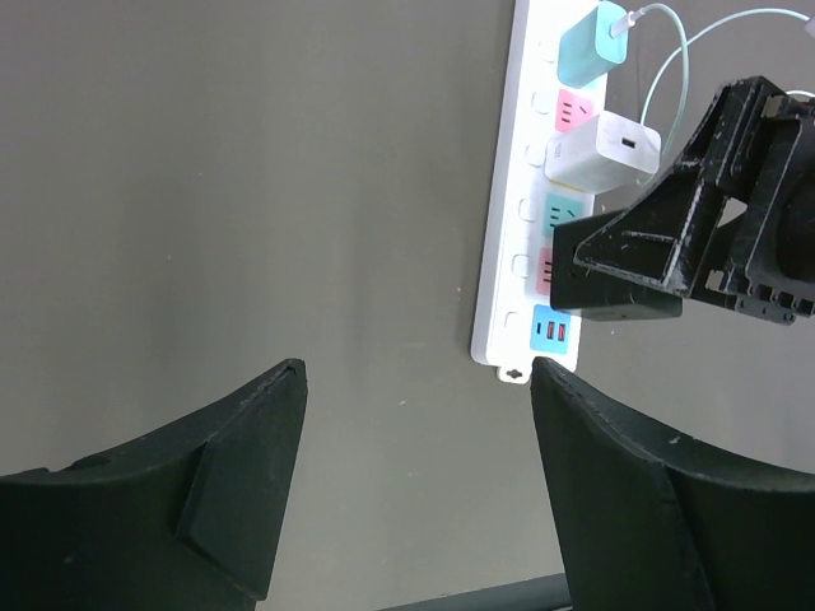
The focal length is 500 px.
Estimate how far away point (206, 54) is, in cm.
31.9
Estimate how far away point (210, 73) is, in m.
0.320
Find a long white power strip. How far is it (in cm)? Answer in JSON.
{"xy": [516, 330], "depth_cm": 35.8}
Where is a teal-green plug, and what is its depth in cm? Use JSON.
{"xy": [592, 51], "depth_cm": 34.5}
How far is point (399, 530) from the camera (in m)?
0.352
